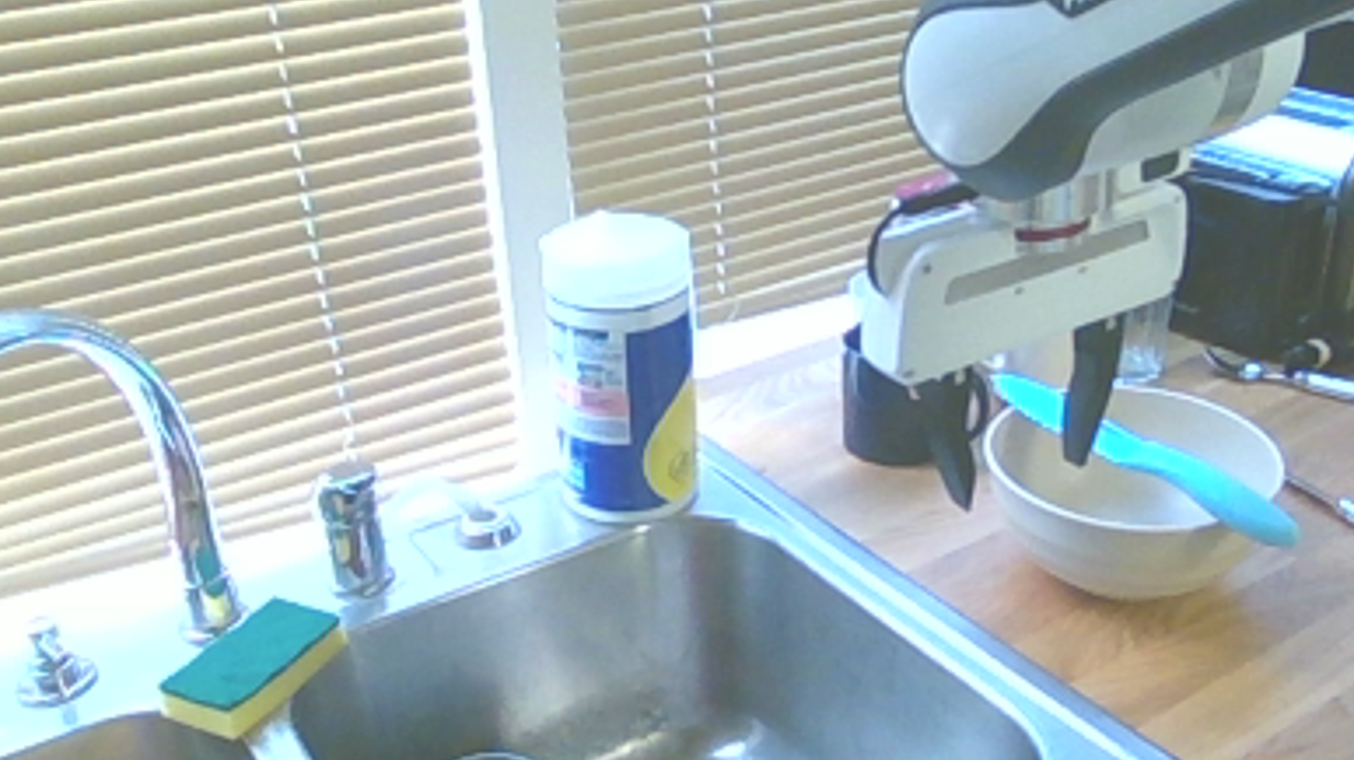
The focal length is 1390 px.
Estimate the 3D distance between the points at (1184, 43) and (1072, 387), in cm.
35.5
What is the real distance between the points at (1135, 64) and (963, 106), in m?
0.077
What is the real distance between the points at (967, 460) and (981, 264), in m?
0.118
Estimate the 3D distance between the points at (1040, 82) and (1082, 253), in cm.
23.5
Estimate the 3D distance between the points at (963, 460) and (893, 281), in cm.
12.9
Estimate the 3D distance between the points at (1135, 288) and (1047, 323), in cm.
6.2
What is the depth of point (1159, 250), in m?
0.763
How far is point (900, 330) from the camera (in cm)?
69.6
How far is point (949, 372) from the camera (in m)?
0.732
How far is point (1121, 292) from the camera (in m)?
0.760
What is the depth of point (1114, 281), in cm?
75.5
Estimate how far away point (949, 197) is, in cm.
69.7
